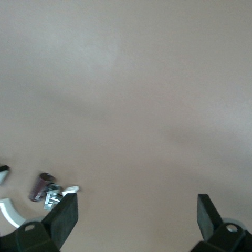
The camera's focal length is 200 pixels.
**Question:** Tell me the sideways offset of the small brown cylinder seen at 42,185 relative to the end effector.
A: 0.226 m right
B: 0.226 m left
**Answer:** B

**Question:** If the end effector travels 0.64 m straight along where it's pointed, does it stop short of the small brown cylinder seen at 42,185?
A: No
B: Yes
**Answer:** A

